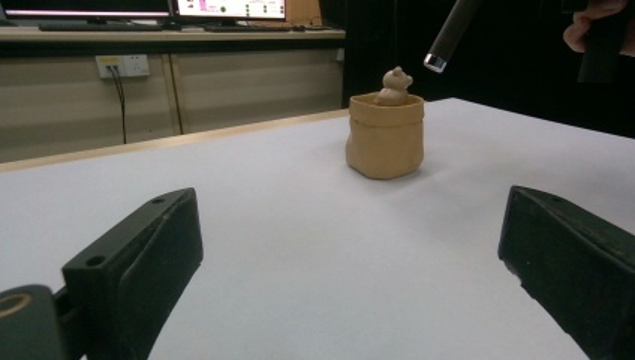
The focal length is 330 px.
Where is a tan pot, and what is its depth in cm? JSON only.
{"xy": [384, 144], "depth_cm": 32.0}
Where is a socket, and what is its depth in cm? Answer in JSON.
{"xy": [131, 63], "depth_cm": 124.2}
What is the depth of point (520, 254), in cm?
8.6
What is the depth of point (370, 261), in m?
0.23
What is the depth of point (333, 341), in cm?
17.2
